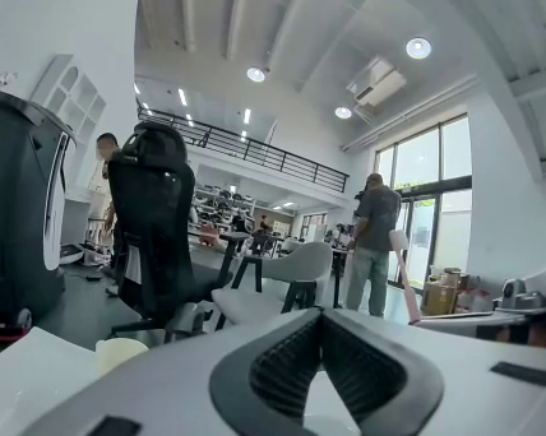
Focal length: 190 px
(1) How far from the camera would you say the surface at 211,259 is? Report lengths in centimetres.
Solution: Somewhere near 391.2 centimetres.
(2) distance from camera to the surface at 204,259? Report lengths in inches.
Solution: The depth is 150.6 inches.
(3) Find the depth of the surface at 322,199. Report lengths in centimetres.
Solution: The surface at 322,199 sits about 587.5 centimetres away.
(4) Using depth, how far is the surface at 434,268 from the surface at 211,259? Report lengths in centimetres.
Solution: About 445.6 centimetres apart.
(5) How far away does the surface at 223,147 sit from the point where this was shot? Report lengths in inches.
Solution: Close to 228.7 inches.
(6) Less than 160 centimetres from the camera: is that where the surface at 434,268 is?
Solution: No.
